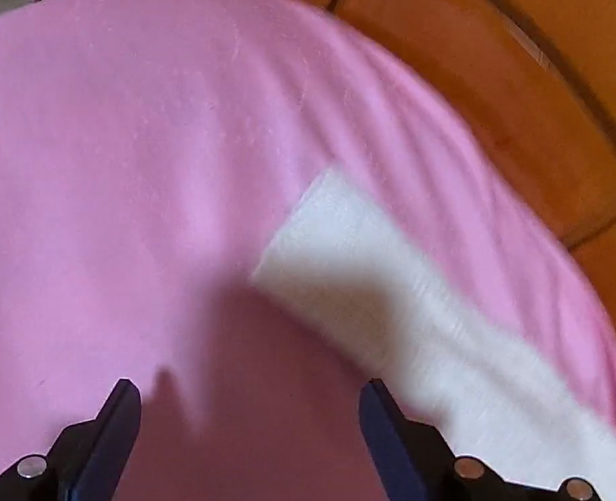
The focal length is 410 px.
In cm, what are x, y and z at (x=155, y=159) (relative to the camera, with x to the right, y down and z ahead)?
(-6.0, -3.7, 15.7)

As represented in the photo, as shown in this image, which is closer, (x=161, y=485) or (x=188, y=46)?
(x=161, y=485)

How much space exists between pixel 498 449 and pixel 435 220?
132 millimetres

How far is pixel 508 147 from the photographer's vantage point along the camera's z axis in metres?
0.378

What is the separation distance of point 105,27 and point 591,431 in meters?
0.407

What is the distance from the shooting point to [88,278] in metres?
0.124

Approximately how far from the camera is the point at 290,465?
0.132 meters

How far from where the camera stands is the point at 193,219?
0.154m

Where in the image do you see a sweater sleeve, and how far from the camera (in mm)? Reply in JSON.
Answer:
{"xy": [381, 273], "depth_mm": 193}

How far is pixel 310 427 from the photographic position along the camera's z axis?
0.143 m

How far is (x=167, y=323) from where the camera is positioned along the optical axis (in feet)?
0.435

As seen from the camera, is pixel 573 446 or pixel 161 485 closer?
pixel 161 485

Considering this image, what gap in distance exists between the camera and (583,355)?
28.0cm

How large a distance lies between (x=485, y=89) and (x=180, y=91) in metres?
0.312

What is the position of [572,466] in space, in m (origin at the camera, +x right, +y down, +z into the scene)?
(0.185, 0.136, 0.211)

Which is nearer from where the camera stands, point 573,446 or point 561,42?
point 573,446

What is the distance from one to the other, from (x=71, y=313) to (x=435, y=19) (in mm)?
406

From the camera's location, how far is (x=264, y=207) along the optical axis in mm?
174
